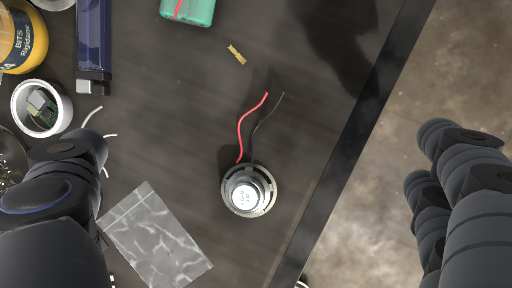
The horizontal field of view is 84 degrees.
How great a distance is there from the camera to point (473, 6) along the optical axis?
1.545 feet

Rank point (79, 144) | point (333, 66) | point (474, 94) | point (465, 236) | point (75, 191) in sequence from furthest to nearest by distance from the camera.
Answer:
point (474, 94), point (333, 66), point (79, 144), point (75, 191), point (465, 236)

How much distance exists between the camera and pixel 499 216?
0.065m

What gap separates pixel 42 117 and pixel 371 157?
48.7 centimetres

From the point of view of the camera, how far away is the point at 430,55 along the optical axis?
1.606 ft

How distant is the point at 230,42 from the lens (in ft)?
0.679

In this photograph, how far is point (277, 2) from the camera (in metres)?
0.199

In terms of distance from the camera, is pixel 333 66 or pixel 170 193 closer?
pixel 333 66

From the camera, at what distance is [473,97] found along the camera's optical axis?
49.0 cm

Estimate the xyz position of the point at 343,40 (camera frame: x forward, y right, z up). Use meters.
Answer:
(0.197, 0.060, 0.071)

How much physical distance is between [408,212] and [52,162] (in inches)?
22.37

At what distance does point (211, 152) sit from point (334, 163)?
0.303 feet

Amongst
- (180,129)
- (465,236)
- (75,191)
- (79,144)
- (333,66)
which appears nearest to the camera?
(465,236)

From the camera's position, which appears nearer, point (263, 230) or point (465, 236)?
point (465, 236)

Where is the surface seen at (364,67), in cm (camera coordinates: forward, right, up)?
(19.7, 7.5, 5.3)

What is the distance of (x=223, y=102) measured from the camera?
0.214m

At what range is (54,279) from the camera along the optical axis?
0.197ft

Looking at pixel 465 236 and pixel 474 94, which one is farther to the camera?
pixel 474 94

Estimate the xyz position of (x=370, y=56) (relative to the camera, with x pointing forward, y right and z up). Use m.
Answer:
(0.196, 0.078, 0.060)

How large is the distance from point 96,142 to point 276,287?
173 millimetres

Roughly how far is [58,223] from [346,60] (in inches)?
7.30

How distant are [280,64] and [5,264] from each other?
0.179 meters

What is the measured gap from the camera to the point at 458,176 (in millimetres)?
97
